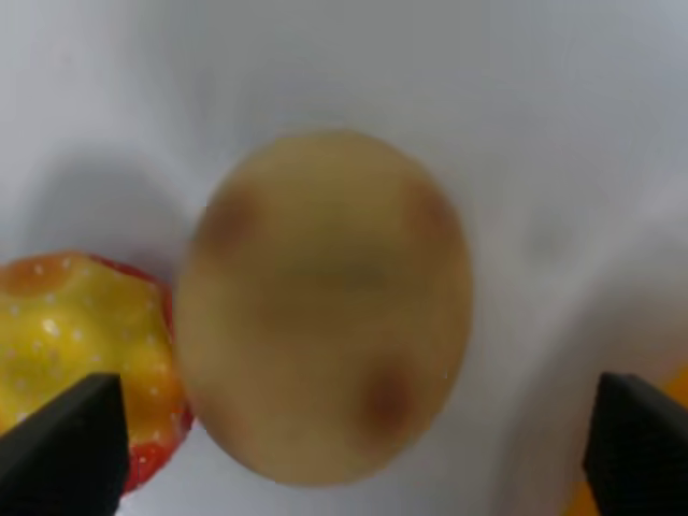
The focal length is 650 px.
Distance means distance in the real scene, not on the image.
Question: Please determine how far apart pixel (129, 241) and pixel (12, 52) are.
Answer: 0.071 m

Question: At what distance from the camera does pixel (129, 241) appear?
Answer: 0.208 m

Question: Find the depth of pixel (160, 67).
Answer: 0.197 m

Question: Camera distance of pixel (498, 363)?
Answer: 0.185 m

